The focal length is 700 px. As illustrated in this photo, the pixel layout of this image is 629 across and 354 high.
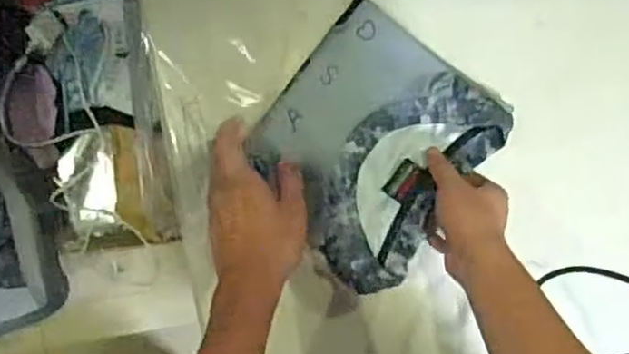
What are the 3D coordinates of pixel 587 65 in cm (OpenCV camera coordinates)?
(31.4, -12.8, 80.3)

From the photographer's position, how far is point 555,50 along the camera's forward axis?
816mm

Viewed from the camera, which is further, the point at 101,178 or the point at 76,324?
the point at 76,324

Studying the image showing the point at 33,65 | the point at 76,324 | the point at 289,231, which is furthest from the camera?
the point at 76,324

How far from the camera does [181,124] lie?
685 millimetres

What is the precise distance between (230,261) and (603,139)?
0.504 m

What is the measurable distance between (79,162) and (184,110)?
55.2 centimetres

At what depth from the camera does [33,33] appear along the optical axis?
3.526 ft

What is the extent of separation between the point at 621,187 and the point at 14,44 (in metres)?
0.877

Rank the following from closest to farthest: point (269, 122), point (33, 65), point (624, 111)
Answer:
point (269, 122)
point (624, 111)
point (33, 65)

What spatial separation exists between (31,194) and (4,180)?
0.050 metres

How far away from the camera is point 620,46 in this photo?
30.26 inches

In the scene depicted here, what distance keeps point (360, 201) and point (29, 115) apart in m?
0.661

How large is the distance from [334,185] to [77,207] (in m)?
0.651

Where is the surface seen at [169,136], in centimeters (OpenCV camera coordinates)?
(-14.2, -3.9, 68.6)

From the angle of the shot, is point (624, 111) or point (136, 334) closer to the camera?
point (624, 111)

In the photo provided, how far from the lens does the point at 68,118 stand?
112.6cm

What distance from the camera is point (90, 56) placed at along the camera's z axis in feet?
3.595

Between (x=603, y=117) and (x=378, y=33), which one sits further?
(x=603, y=117)

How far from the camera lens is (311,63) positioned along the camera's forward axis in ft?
2.205

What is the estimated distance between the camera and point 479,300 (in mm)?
535

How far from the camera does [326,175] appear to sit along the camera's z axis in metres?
0.665

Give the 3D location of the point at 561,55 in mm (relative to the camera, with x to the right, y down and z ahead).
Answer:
(288, -141, 815)
